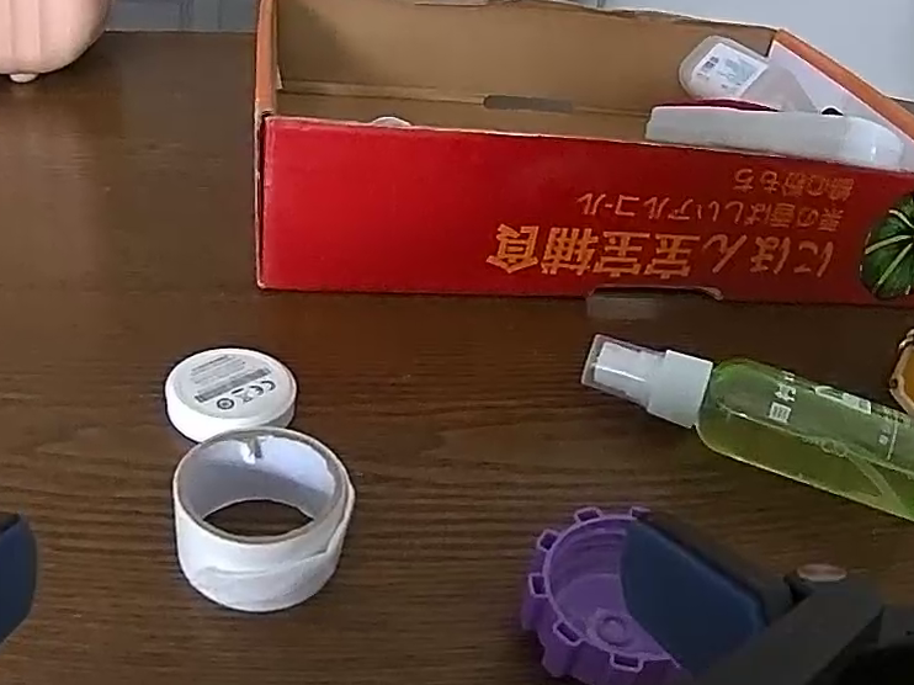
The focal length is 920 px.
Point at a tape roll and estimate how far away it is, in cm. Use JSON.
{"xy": [250, 465], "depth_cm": 24.8}
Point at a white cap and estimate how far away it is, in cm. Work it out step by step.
Pixel: (216, 393)
Edges: (167, 404), (295, 379)
Size in pixels = √((295 - 167)² + (404 - 379)²) = 130 px
Actual size ≈ 4.1 cm
Depth = focal length × actual size / size in pixels = 920 × 4.1 / 130 = 29.0 cm
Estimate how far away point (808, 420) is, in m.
0.26
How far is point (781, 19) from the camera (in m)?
1.30
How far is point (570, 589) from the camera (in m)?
0.21
